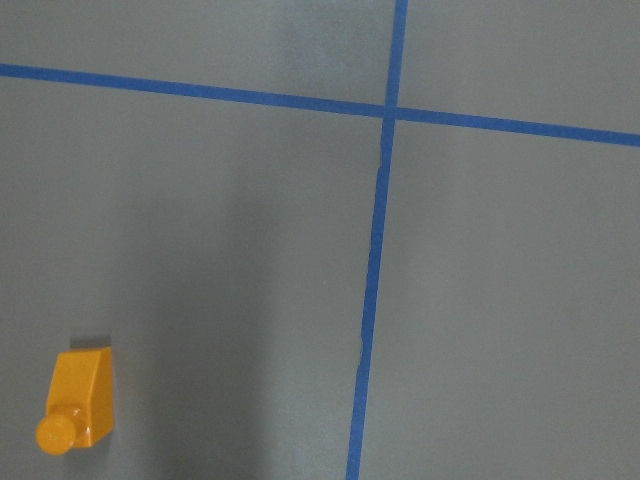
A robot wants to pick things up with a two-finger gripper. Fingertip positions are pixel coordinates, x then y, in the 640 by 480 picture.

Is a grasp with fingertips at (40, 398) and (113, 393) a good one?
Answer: Yes

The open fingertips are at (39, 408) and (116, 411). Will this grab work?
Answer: Yes

